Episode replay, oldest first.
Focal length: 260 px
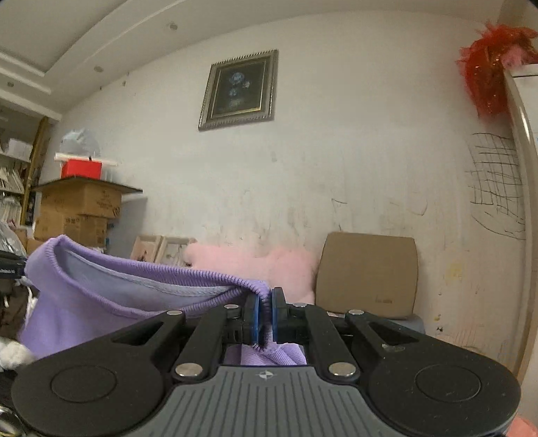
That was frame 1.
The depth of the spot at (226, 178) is 4.3 ft.
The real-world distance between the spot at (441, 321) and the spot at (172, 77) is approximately 7.3 ft.
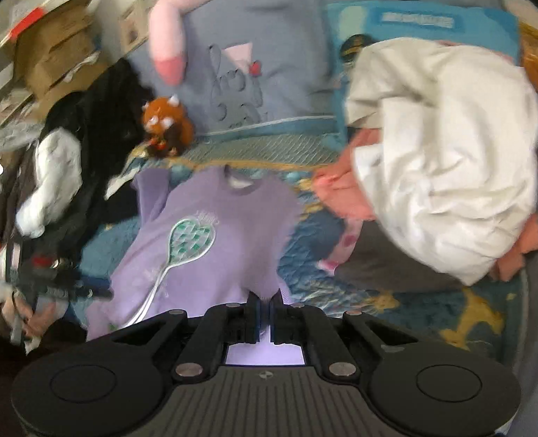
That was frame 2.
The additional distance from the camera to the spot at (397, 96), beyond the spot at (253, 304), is 0.7 ft.
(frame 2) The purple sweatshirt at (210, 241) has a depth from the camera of 1.5 ft.
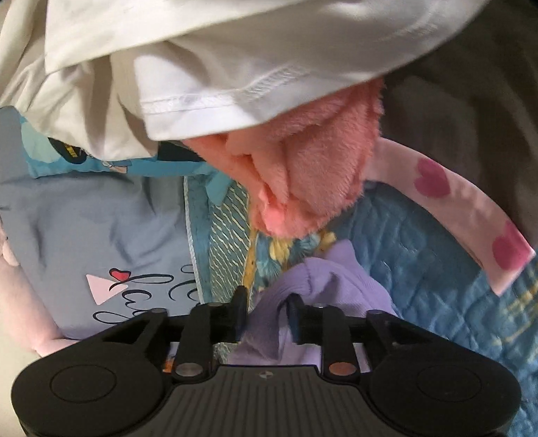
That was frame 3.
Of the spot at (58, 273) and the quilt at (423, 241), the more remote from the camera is the spot at (58, 273).
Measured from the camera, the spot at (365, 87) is 0.3 ft away.
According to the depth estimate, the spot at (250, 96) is 0.3 ft from the camera.
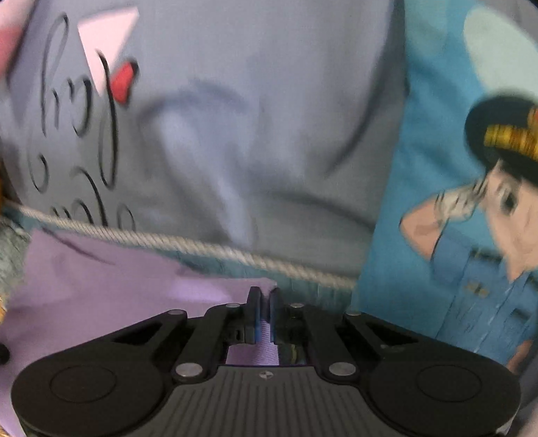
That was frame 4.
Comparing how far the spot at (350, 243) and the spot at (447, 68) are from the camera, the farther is the spot at (350, 243).
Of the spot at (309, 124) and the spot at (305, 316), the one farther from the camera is the spot at (309, 124).
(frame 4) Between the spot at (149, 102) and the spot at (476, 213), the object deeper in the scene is the spot at (149, 102).
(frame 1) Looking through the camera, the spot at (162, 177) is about 4.8 ft away.
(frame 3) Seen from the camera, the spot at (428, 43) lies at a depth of 0.2 ft.
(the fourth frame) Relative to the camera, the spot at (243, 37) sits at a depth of 0.6 ft.
